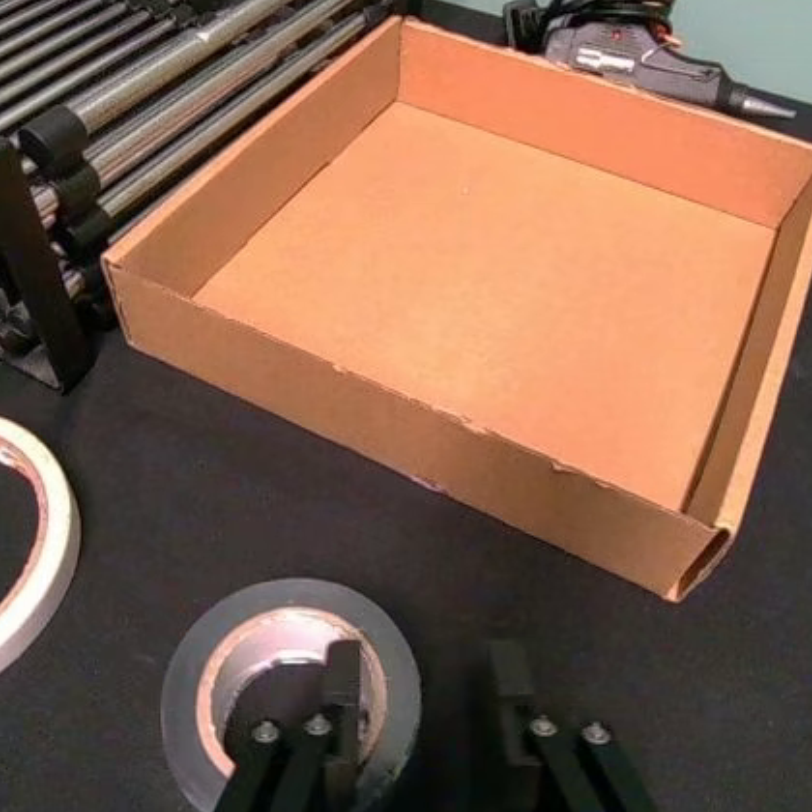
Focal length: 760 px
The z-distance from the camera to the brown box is 29.9 cm.
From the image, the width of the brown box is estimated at 20.2 cm.
